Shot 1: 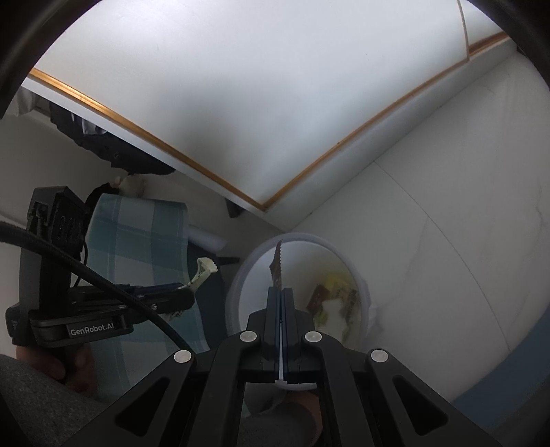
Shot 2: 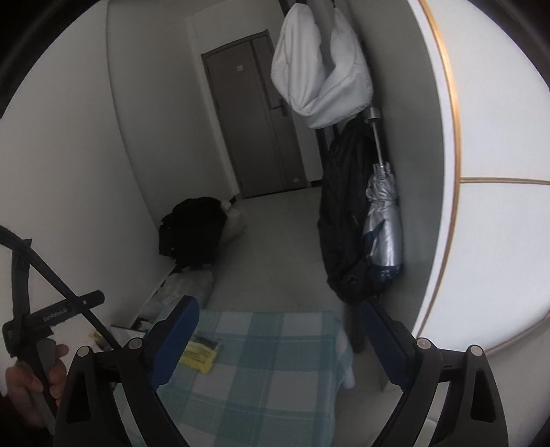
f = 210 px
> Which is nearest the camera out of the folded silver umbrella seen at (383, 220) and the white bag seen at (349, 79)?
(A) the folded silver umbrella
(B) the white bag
B
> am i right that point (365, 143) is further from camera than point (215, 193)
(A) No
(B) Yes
A
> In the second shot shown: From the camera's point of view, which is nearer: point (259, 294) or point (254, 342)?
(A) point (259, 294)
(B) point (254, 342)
B
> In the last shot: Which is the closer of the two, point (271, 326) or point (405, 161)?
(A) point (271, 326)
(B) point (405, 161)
B
